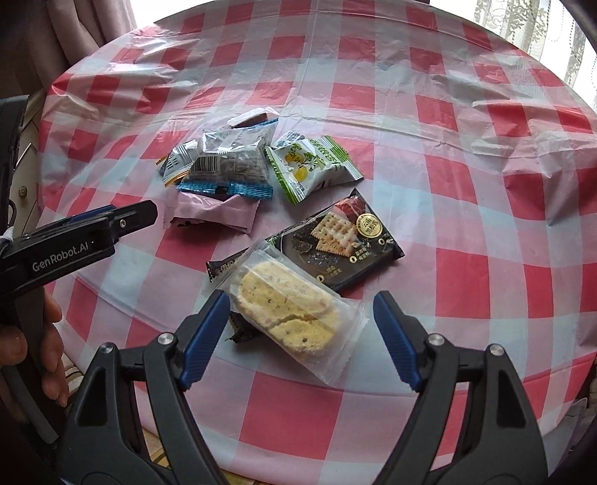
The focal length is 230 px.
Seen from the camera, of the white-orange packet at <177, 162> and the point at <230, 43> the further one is the point at <230, 43>.
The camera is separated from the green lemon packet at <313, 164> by 6.8 inches.
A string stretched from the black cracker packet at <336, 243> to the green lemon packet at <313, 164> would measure 2.6 inches.
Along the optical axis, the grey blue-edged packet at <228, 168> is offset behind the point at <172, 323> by 1.1 inches.
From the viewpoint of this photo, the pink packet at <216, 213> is 6.3 inches away.
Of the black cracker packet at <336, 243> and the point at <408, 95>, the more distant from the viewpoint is the point at <408, 95>.
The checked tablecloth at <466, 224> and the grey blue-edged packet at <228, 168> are 8.3 inches apart.
